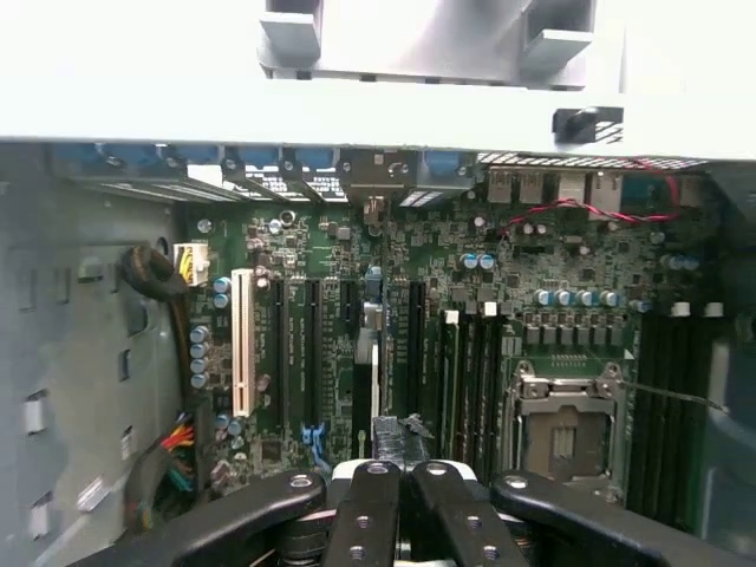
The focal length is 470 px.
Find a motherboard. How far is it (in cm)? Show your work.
Location: (481, 313)
Edges: (191, 325), (640, 335)
Span in pixels = √((640 - 191)² + (335 - 325)²) = 449 px
True span ≈ 27.4 cm
Depth = focal length × true span / span in pixels = 470 × 27.4 / 449 = 28.7 cm
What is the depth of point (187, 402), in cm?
27.4
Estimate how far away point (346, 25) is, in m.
0.278
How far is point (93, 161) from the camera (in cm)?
16.0
